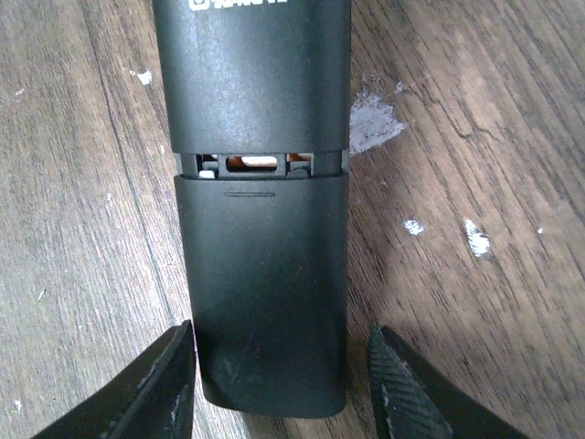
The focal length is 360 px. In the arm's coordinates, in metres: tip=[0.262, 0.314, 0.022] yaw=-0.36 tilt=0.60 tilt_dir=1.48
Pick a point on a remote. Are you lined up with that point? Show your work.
Remote: pixel (260, 302)
Where the gripper would land if lowered straight down: (296, 348)
Offset right in the image: about -0.006 m
Offset up in the image: about 0.014 m
Image right, in the arm's axes = (cos(yaw), sin(yaw)) = (cos(-0.36), sin(-0.36)) = (0.936, -0.352)
Image up, in the arm's axes = (-sin(yaw), cos(yaw)) = (0.352, 0.936)
Move = offset right * image right + offset up * image up = -0.006 * (0.936, -0.352) + 0.014 * (0.352, 0.936) = (-0.001, 0.015) m
Goal = tip + move = (0.262, 0.314) + (-0.001, 0.015) = (0.261, 0.329) m
Distance to move = sqrt((-0.001)^2 + 0.015^2) = 0.015 m
Lined up (within 0.02 m)? 0.015 < 0.02, so yes
